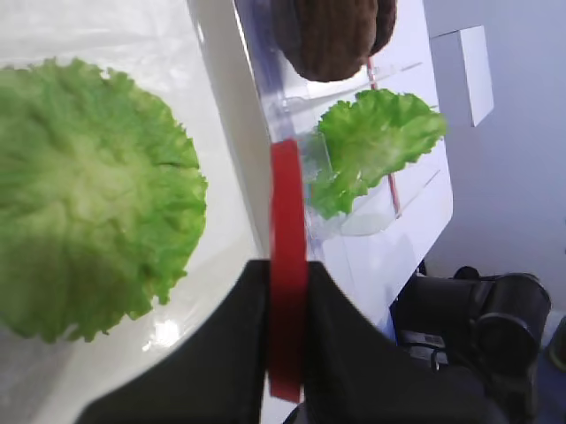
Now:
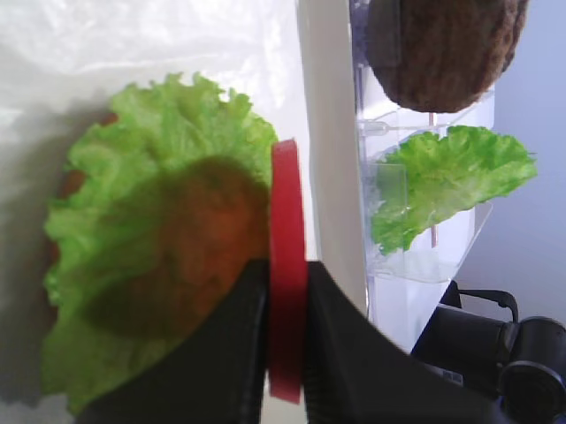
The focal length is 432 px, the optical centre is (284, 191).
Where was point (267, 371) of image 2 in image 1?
on the gripper
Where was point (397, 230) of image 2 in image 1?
[333, 194]
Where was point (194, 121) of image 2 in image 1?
[76, 94]
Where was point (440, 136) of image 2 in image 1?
[351, 102]
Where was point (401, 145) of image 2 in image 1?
[322, 116]
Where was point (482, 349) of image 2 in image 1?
[456, 308]
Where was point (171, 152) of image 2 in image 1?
[55, 118]
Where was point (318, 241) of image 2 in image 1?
[247, 204]
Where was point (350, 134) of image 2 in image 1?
[254, 106]
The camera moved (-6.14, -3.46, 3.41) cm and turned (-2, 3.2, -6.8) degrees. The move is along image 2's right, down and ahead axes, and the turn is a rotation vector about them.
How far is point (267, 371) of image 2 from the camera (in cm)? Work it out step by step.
Match in image 1: it moves with the camera, so can't triangulate
Estimated depth ≈ 10.5 cm
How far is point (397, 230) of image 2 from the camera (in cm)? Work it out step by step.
Match in image 1: (333, 194)
Lens distortion: small
With the camera's turn undone = (333, 194) rotated by (2, -3.2, 6.8) degrees = (309, 183)
Shift in x = 309 - 397 = -88 px
Pixels from centre = 309 - 284 = 25 px
Depth = (focal length × move right - pixels from centre × move ahead) / shift = (432 × (-6.14) - 25 × 3.41) / (-88) = (-2652.48 - 85.25) / (-88) = -2737.73 / (-88) = 31.1 cm
